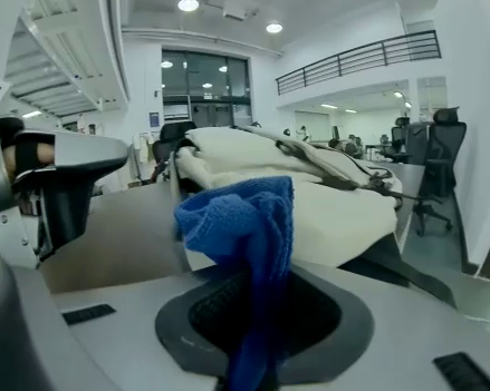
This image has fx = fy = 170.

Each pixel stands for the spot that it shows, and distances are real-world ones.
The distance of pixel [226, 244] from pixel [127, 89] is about 5.21 m.
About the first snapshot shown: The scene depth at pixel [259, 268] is 0.10 m.
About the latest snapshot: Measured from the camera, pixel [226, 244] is 0.10 m away.
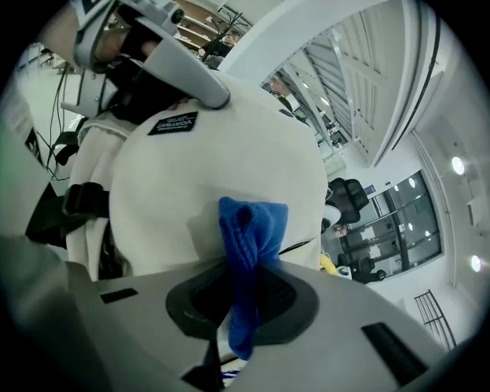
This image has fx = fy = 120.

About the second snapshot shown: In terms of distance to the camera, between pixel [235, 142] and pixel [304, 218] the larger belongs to pixel [304, 218].
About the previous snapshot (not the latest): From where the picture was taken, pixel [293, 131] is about 7.07 m away.
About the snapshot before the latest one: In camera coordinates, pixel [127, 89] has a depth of 3.41 m.
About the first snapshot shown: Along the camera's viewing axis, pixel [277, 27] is 3.89 m out.
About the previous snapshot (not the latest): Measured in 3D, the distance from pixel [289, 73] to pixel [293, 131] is 2.61 m.
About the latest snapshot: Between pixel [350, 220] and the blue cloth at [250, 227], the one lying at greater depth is pixel [350, 220].
